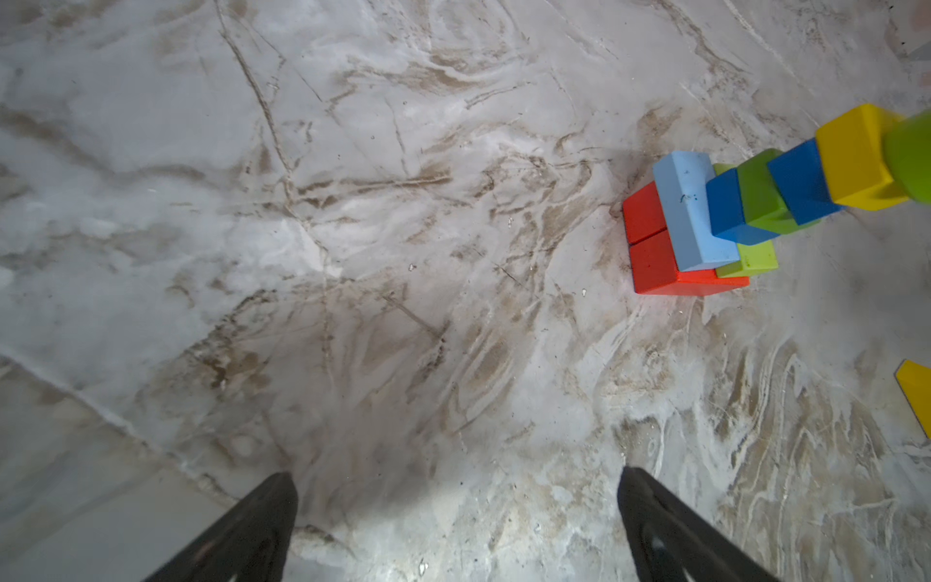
Taken left-right from the claw, the light blue block near <683, 170> is located 12.5 centimeters to the right.
The remaining forward travel before the fingers are even with the light blue block near <683, 170> is 12.8 centimeters.
To face the light blue block near <683, 170> head-on, the arm should shift in its camera frame up.
